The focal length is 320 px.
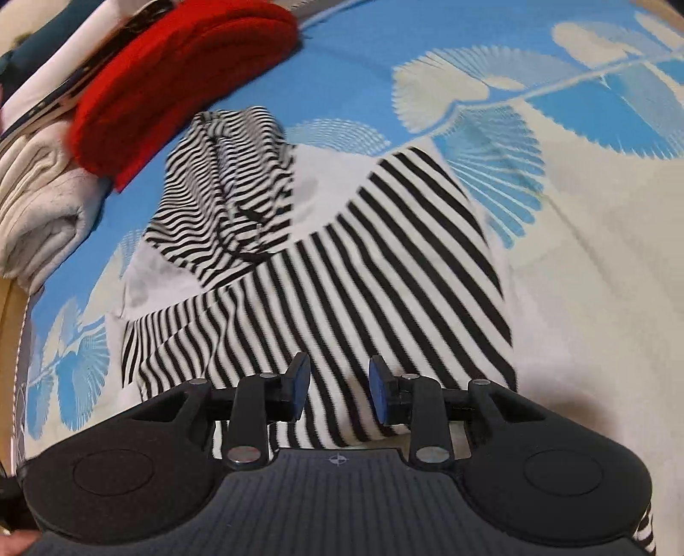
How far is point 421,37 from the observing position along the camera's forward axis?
0.394 m

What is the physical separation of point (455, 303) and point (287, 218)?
18.3 cm

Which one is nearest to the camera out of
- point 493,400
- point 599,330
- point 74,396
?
point 493,400

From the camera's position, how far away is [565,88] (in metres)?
0.249

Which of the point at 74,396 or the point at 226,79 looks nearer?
the point at 74,396

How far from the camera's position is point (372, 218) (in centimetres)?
26.6

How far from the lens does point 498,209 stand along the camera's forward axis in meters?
0.233

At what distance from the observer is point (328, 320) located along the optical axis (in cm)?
24.7

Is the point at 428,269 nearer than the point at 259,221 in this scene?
Yes

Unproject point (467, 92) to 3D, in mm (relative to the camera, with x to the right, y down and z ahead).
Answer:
(148, -226, 301)

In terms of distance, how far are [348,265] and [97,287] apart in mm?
477

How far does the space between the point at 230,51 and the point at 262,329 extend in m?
0.569

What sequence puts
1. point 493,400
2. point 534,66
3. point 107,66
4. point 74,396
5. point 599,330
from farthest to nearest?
point 107,66
point 74,396
point 534,66
point 599,330
point 493,400

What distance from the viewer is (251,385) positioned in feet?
0.300

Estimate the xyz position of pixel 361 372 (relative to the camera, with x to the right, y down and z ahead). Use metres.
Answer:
(0.015, 0.060, 0.218)

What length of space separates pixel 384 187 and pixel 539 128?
17.7 centimetres

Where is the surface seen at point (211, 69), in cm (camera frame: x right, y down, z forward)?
(-26.2, -44.2, 50.4)

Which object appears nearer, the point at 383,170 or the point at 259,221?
the point at 383,170

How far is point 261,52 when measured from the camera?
0.516m

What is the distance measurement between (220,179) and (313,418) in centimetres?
33.3

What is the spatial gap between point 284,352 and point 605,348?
24.1cm

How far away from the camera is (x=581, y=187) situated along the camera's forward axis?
0.676 ft

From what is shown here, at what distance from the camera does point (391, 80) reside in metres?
0.362
